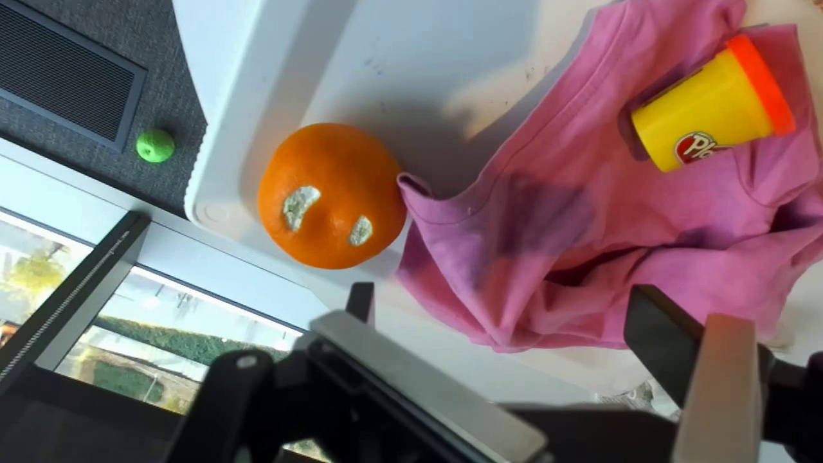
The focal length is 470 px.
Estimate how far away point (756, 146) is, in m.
0.24
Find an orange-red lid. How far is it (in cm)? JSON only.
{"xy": [762, 85], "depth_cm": 19.8}
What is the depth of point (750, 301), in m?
0.26
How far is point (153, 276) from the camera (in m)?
1.39
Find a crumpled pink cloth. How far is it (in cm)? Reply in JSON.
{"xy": [578, 225], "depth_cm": 25.4}
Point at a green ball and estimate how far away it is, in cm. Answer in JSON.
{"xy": [154, 145], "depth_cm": 113.1}
